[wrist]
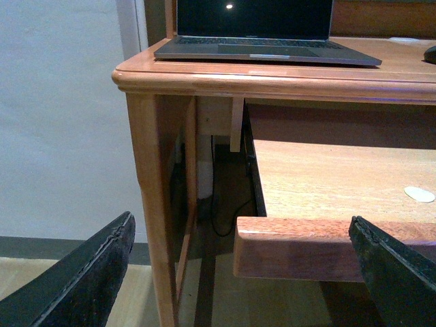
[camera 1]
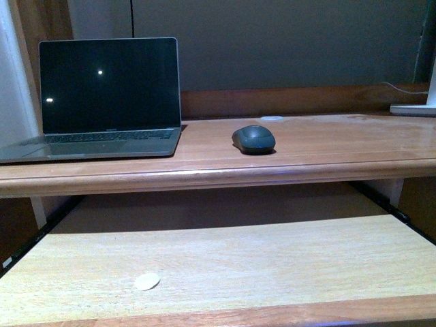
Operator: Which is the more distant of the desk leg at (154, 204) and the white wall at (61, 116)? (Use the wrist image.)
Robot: The white wall
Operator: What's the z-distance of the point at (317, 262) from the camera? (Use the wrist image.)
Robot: About 7.4 inches
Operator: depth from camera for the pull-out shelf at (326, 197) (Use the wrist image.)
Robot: About 9.6 inches
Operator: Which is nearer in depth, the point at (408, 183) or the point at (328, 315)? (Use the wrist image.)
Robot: The point at (408, 183)
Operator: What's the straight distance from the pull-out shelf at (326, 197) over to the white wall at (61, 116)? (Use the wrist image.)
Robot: About 25.1 inches
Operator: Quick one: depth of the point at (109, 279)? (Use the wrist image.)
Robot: About 3.2 inches
